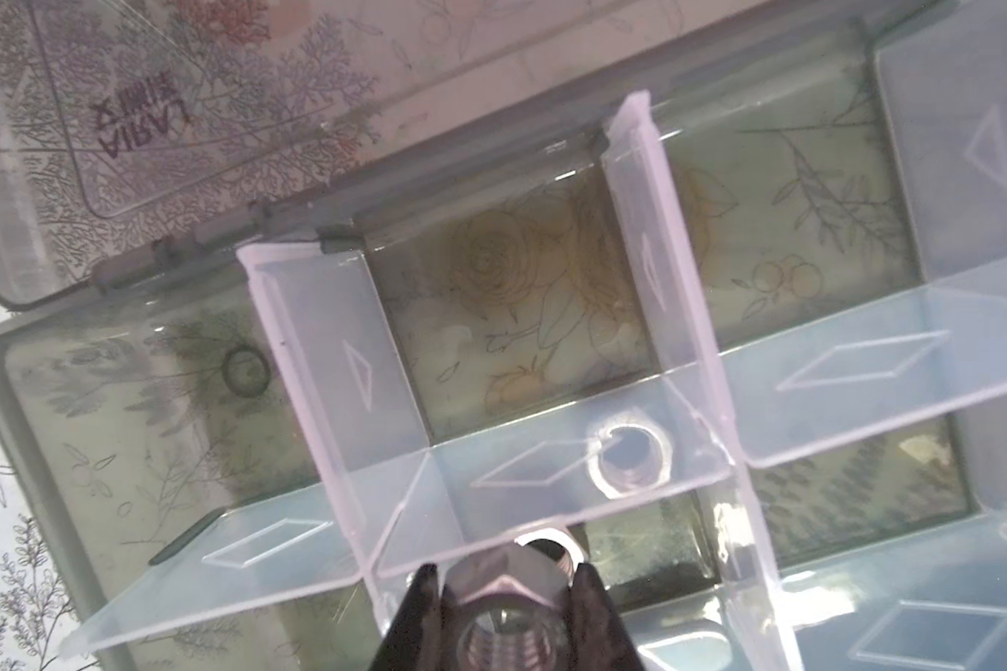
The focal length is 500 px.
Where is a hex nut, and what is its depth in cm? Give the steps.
Pixel: (506, 587)
Opposite edges: (443, 626), (566, 626)
Size in pixels = 566 − 443 = 123 px
Actual size ≈ 1.9 cm
Distance from the camera = focal length × actual size ÷ size in pixels = 500 × 1.9 ÷ 123 = 7.7 cm
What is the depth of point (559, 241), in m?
0.14
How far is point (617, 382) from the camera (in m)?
0.14
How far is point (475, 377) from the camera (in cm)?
14.7
